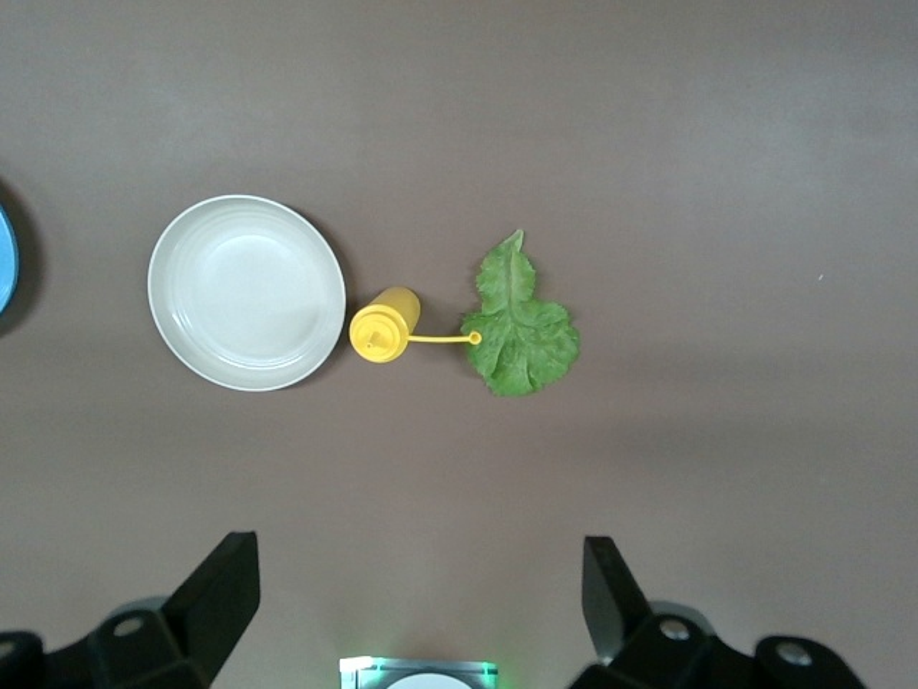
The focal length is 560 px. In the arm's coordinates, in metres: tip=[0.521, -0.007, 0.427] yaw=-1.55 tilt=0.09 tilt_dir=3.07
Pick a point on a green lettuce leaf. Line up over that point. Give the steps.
Green lettuce leaf: pixel (524, 330)
Where the gripper would land: (451, 320)
Offset right in the image ≈ 0.075 m
Offset up in the image ≈ -0.010 m
Image right, in the arm's axes = (cos(yaw), sin(yaw)) = (cos(-1.55), sin(-1.55)) = (0.021, -1.000)
Image up, in the arm's axes = (-sin(yaw), cos(yaw)) = (1.000, 0.021)
Move = offset right * image right + offset up * image up = 0.075 * (0.021, -1.000) + (-0.010) * (1.000, 0.021) = (-0.008, -0.075) m
New position = tip + move = (0.521, -0.007) + (-0.008, -0.075) = (0.513, -0.082) m
Distance to move = sqrt((-0.008)^2 + (-0.075)^2) = 0.075 m
Lined up to begin with (within 0.02 m)? 0.075 >= 0.02, so no
